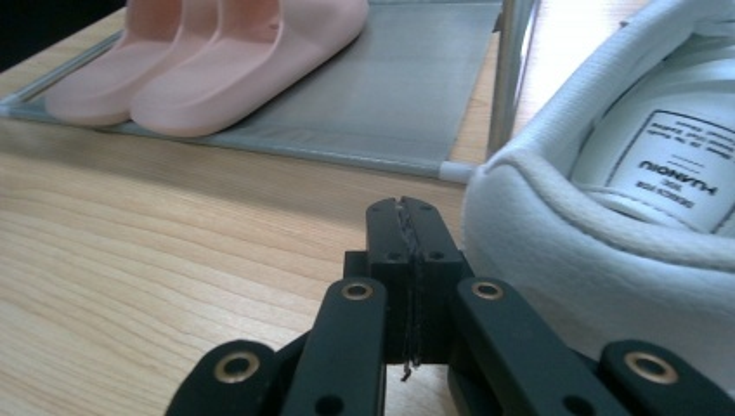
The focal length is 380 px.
(1) What's the depth of the surface at <215, 71> in this frame?
Solution: about 11.0 in
(2) what is distance of the surface at <604, 274> to the camera
Solution: about 2.5 in
(3) Estimate the camera's range to the surface at <361, 326>.
Solution: about 2.5 in
(4) distance from camera to the surface at <338, 257>?
Solution: about 7.6 in
(5) I want the one farther from the camera, the surface at <182, 333> or the surface at <512, 305>.
Solution: the surface at <182, 333>
(6) Report the depth value at the surface at <335, 149>.
Solution: about 9.5 in
(7) Could you tell me how far apart the surface at <512, 305> and the surface at <182, 333> really are?
Solution: about 6.5 in
